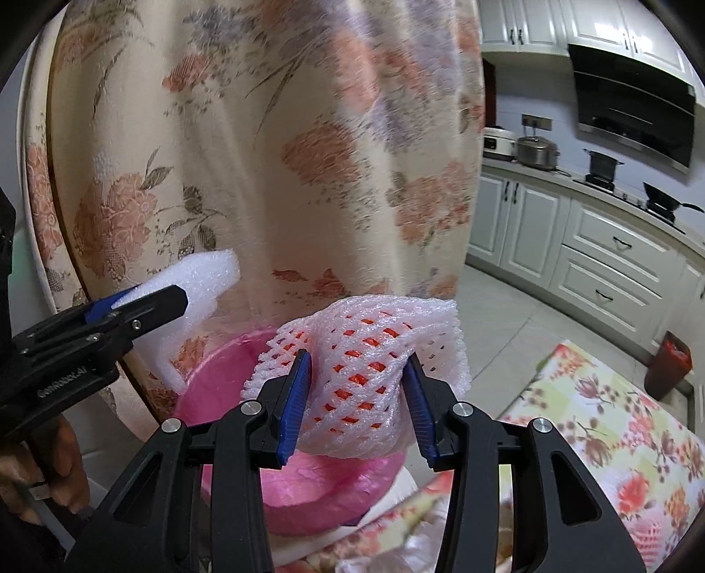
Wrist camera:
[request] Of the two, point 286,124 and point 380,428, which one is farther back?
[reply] point 286,124
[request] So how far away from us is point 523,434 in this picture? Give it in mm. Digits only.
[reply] 62
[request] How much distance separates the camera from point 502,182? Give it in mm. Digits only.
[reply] 1388
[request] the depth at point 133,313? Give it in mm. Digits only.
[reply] 101
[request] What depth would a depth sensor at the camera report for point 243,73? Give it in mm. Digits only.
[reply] 191
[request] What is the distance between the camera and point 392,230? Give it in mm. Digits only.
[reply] 377
